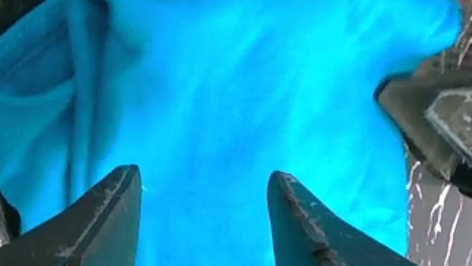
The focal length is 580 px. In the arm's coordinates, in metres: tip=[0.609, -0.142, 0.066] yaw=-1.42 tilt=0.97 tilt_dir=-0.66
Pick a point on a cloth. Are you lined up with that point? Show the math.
Cloth: at (216, 58)
Going straight down, the gripper lands at: (139, 158)
Error right in the picture ≈ 0.028 m
Error up in the picture ≈ 0.027 m
Picture right, in the arm's axes = (cos(yaw), sin(yaw)) = (cos(-1.42), sin(-1.42)) = (0.150, -0.989)
Picture up, in the arm's axes = (-sin(yaw), cos(yaw)) = (0.989, 0.150)
Move = error right × picture right + error up × picture up = 0.028 × (0.150, -0.989) + 0.027 × (0.989, 0.150) = (0.031, -0.024) m
Target = tip + move = (0.609, -0.142) + (0.031, -0.024) = (0.640, -0.166) m
Length of the move = √(0.031² + (-0.024)²) = 0.039 m
Lined up (within 0.02 m)? 0.039 ≥ 0.02, so no
